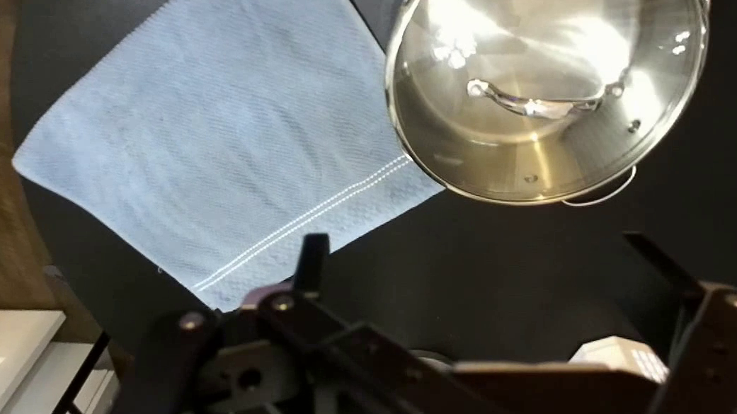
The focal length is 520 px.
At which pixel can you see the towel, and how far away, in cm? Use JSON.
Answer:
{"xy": [224, 103], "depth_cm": 56.7}

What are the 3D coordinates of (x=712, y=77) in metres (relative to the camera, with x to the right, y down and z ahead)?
(0.356, -0.134, 0.532)

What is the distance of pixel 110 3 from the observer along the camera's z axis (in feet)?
1.680

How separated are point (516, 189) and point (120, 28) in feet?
1.399

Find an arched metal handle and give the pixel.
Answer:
(543,107)

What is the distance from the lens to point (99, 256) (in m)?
0.709

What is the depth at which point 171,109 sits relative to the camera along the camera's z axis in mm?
573

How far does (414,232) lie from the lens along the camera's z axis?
0.664 metres

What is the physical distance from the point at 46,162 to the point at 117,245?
139 mm

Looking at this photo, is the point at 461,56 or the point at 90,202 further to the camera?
the point at 90,202

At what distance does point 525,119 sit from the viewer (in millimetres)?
561

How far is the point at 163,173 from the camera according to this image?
2.045 ft

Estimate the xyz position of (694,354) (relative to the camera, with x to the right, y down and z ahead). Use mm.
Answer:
(58, 26, 91)

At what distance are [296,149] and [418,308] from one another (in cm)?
30.1

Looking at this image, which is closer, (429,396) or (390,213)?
(429,396)

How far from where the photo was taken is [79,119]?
586 mm

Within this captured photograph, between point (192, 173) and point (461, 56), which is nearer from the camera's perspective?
point (461, 56)

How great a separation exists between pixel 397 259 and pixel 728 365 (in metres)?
0.606

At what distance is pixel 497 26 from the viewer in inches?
19.95
